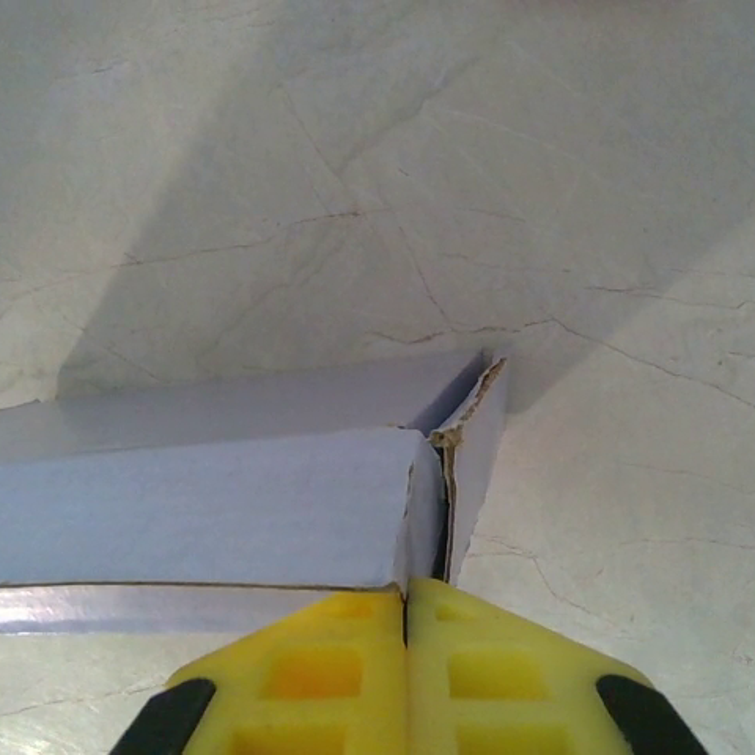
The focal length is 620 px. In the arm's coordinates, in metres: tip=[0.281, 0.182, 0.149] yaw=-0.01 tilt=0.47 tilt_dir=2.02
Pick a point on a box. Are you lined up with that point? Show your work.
Box: at (209, 507)
Spot straight below the gripper: (485, 461)
Error right in the image ≈ -0.043 m
Error up in the image ≈ 0.011 m (measured parallel to the ground, though from here the point appears below the landing spot)
Image right, in the arm's axes = (cos(yaw), sin(yaw)) = (cos(-0.01), sin(-0.01)) = (1.000, -0.010)
Image up, in the arm's axes = (-sin(yaw), cos(yaw)) = (0.010, 1.000)
Move = error right × image right + error up × image up = -0.043 × (1.000, -0.010) + 0.011 × (0.010, 1.000) = (-0.043, 0.011) m
Target = tip + move = (0.281, 0.182) + (-0.043, 0.011) = (0.238, 0.193) m
Length of the move = √((-0.043)² + 0.011²) = 0.044 m
Lined up (within 0.02 m)? 0.044 ≥ 0.02, so no
